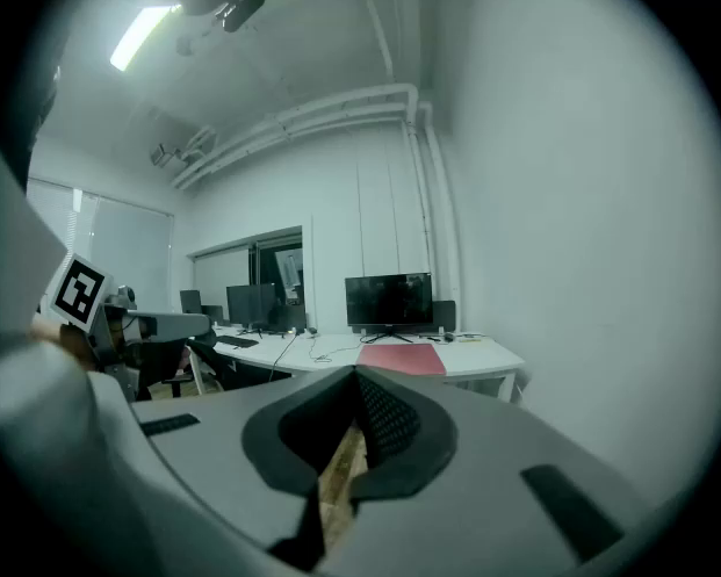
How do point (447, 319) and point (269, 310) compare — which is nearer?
point (447, 319)

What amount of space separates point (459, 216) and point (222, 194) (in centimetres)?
289.7

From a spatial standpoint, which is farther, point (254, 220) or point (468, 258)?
point (254, 220)

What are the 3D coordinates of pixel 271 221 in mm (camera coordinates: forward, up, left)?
(1686, 720, 959)

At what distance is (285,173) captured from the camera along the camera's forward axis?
1.656m

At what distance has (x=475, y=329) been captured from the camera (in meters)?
1.305

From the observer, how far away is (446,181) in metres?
1.287

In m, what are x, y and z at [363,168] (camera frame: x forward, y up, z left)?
(1.492, 1.154, -0.036)

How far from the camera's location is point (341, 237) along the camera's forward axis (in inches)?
60.85

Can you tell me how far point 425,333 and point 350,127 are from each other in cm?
222.6

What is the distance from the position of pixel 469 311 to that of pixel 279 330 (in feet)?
5.612

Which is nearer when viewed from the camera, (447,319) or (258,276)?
(447,319)

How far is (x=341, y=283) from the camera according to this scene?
155.3 cm

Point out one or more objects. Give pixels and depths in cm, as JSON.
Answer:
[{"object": "desk mat", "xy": [401, 359], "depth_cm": 91.7}]

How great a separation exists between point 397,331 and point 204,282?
9.066ft

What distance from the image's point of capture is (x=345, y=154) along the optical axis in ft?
5.002

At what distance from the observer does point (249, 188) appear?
1.760m

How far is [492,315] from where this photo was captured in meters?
1.116
